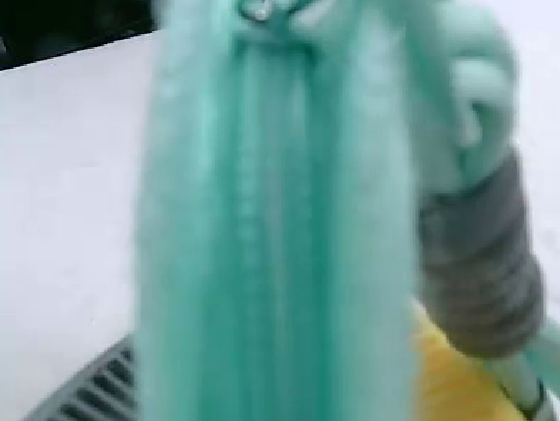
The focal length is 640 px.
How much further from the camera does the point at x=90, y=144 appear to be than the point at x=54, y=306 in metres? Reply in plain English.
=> With the point at x=54, y=306 set to zero depth, the point at x=90, y=144 sits at 0.083 m.
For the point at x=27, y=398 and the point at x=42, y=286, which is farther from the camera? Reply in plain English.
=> Comparing the point at x=42, y=286 and the point at x=27, y=398, the more distant object is the point at x=42, y=286.
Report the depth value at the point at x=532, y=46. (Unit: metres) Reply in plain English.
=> From the viewpoint of this photo, the point at x=532, y=46 is 0.421 m away.
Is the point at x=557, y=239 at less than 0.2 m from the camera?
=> no
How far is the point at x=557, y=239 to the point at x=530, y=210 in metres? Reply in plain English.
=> A straight line from the point at x=557, y=239 to the point at x=530, y=210 would be 0.020 m long.
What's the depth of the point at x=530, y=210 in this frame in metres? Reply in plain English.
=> Seen from the camera, the point at x=530, y=210 lies at a depth of 0.323 m.
